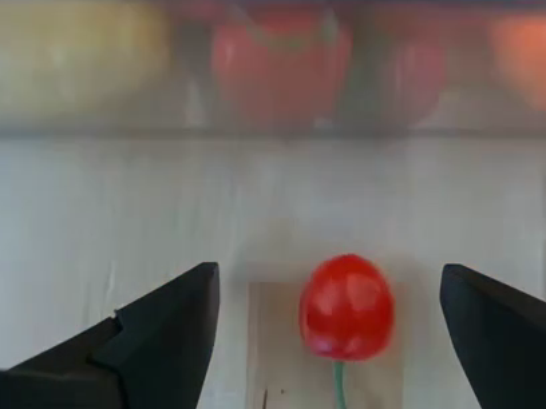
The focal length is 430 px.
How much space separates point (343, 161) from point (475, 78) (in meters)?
0.04

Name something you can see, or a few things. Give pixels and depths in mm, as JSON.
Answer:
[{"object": "green stem", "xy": [339, 389], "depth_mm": 118}]

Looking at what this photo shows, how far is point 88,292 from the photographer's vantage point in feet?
0.37

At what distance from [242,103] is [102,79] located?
0.03 meters

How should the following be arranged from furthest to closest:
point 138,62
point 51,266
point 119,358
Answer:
point 51,266 > point 138,62 > point 119,358

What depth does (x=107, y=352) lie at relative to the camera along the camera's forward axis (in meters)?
0.06

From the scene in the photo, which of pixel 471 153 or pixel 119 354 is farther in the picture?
pixel 471 153

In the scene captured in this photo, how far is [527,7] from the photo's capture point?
0.317ft

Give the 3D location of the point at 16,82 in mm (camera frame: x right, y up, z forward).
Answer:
(-47, 23, 82)

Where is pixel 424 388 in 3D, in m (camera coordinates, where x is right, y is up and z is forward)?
(0.043, -0.052, 0.120)

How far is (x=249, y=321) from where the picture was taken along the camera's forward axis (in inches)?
4.59

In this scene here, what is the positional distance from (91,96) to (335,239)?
7.0 centimetres

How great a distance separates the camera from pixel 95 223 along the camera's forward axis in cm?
11.5

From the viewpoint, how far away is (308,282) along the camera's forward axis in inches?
4.30

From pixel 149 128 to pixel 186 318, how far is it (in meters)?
0.06

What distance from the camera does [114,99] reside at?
100 millimetres

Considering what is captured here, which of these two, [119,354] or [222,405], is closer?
[119,354]

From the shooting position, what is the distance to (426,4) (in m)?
0.10
